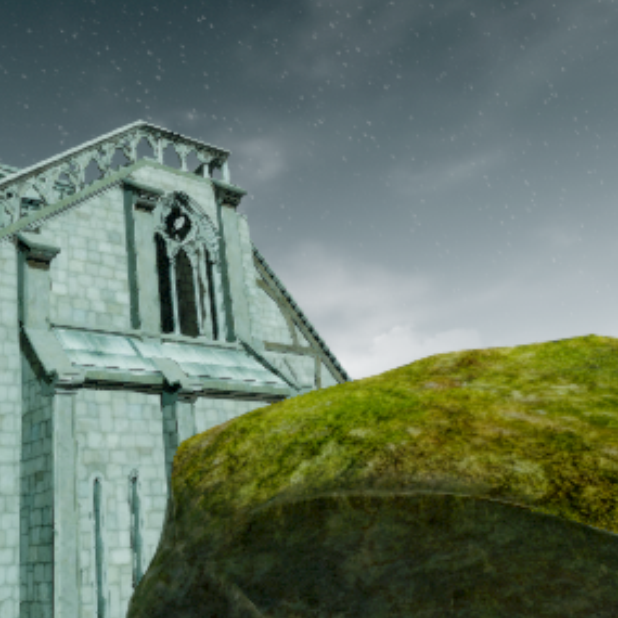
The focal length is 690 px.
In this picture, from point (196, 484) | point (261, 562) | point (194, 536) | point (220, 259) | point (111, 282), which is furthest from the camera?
point (220, 259)

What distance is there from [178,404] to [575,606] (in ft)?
44.4

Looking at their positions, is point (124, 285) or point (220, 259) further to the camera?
point (220, 259)

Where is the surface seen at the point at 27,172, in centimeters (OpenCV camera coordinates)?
(-698, -336, 1598)

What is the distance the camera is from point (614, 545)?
9.37 feet

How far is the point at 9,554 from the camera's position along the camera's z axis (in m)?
13.3

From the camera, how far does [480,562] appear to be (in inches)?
120

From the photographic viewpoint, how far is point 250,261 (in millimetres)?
25252

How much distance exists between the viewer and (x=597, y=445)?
11.9 ft

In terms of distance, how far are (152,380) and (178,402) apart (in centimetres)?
79

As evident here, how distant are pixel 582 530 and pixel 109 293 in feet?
50.6

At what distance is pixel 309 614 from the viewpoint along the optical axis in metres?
3.17

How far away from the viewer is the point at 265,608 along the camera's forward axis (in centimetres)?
326

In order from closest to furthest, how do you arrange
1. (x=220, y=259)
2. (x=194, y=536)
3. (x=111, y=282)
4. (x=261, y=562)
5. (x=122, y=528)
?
(x=261, y=562)
(x=194, y=536)
(x=122, y=528)
(x=111, y=282)
(x=220, y=259)

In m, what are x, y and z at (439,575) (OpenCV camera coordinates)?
(0.49, 1.09, 3.07)

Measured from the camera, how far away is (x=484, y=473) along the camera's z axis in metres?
3.41

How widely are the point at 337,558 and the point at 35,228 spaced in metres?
14.7

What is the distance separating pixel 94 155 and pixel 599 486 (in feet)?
55.7

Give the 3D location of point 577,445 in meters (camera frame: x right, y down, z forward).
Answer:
(1.21, 0.63, 3.63)

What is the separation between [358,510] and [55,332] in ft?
42.8

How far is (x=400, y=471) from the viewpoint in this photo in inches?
140

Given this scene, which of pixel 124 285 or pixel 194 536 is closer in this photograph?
pixel 194 536

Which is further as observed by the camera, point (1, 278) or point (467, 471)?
point (1, 278)
